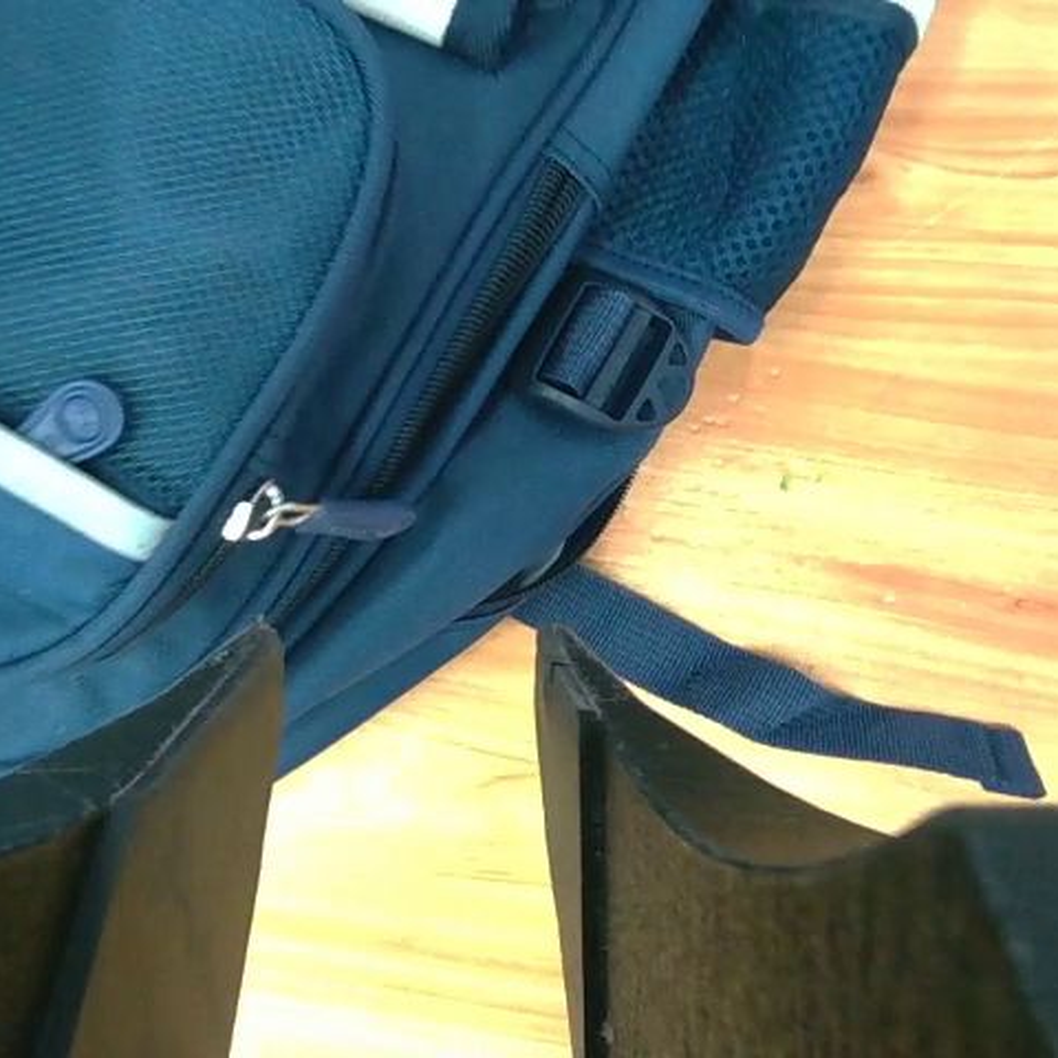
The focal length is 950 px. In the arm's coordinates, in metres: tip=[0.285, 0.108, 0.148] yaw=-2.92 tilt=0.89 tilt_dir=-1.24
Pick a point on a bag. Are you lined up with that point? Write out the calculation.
Bag: at (100, 329)
Spot straight below the gripper: (466, 611)
Offset right in the image ≈ -0.059 m
Offset up in the image ≈ 0.054 m
Image right, in the arm's axes = (cos(yaw), sin(yaw)) = (cos(-2.92), sin(-2.92)) = (-0.976, -0.220)
Image up, in the arm's axes = (-sin(yaw), cos(yaw)) = (0.220, -0.976)
Move = offset right × image right + offset up × image up = -0.059 × (-0.976, -0.220) + 0.054 × (0.220, -0.976) = (0.069, -0.040) m
Goal = tip + move = (0.285, 0.108) + (0.069, -0.040) = (0.354, 0.068) m
Length of the move = √(0.069² + (-0.040)²) = 0.080 m
Lined up (within 0.02 m)? 0.080 ≥ 0.02, so no
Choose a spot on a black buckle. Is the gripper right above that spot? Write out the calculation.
Black buckle: at (613, 369)
Spot straight below the gripper: (466, 611)
Offset right in the image ≈ 0.034 m
Offset up in the image ≈ 0.054 m
Image right, in the arm's axes = (cos(yaw), sin(yaw)) = (cos(-2.92), sin(-2.92)) = (-0.976, -0.220)
Image up, in the arm's axes = (-sin(yaw), cos(yaw)) = (0.220, -0.976)
Move = offset right × image right + offset up × image up = 0.034 × (-0.976, -0.220) + 0.054 × (0.220, -0.976) = (-0.021, -0.060) m
Goal = tip + move = (0.285, 0.108) + (-0.021, -0.060) = (0.264, 0.048) m
Length of the move = √((-0.021)² + (-0.060)²) = 0.064 m
Lined up (within 0.02 m)? 0.064 ≥ 0.02, so no
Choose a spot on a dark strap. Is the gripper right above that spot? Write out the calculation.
Dark strap: at (748, 693)
Spot straight below the gripper: (466, 611)
Offset right in the image ≈ 0.074 m
Offset up in the image ≈ -0.026 m
Image right, in the arm's axes = (cos(yaw), sin(yaw)) = (cos(-2.92), sin(-2.92)) = (-0.976, -0.220)
Image up, in the arm's axes = (-sin(yaw), cos(yaw)) = (0.220, -0.976)
Move = offset right × image right + offset up × image up = 0.074 × (-0.976, -0.220) + (-0.026) × (0.220, -0.976) = (-0.078, 0.009) m
Goal = tip + move = (0.285, 0.108) + (-0.078, 0.009) = (0.207, 0.117) m
Length of the move = √((-0.078)² + 0.009²) = 0.079 m
Lined up (within 0.02 m)? 0.079 ≥ 0.02, so no
